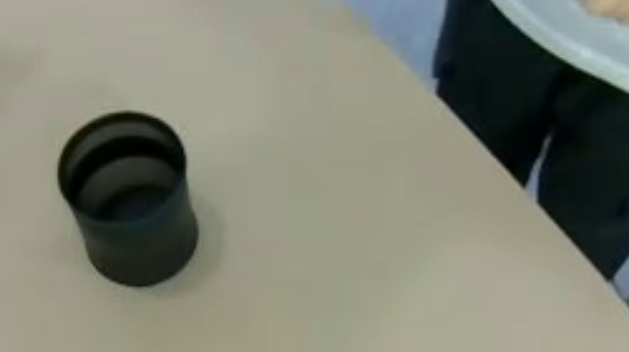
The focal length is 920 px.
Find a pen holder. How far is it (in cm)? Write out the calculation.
Pixel: (124, 164)
Endpoints: (113, 113), (141, 285)
Apparent size = √((141 - 113)² + (285 - 113)²) = 174 px
Actual size ≈ 12.0 cm
Depth = focal length · actual size / apparent size = 920 · 12.0 / 174 = 63.4 cm
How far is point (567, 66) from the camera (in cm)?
86.6
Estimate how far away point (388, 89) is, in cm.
70.0
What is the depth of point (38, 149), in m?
0.687
